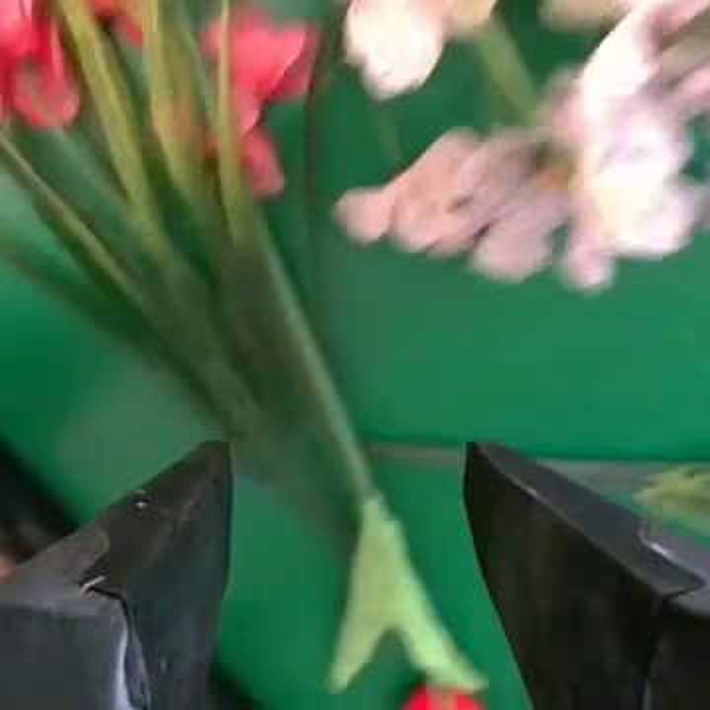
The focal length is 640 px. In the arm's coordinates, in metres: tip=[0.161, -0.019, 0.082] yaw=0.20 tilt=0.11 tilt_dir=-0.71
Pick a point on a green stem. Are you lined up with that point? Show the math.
Green stem: pixel (387, 590)
Where the gripper would land: (305, 297)
Offset right in the image ≈ 0.030 m
Offset up in the image ≈ -0.106 m
Image right, in the arm's axes = (cos(yaw), sin(yaw)) = (cos(0.20), sin(0.20)) = (0.980, 0.199)
Image up, in the arm's axes = (-sin(yaw), cos(yaw)) = (-0.199, 0.980)
Move = offset right * image right + offset up * image up = 0.030 * (0.980, 0.199) + (-0.106) * (-0.199, 0.980) = (0.050, -0.098) m
Goal = tip + move = (0.161, -0.019) + (0.050, -0.098) = (0.211, -0.117) m
Length of the move = sqrt(0.050^2 + (-0.098)^2) = 0.110 m
Lined up (within 0.02 m)? 0.110 >= 0.02, so no
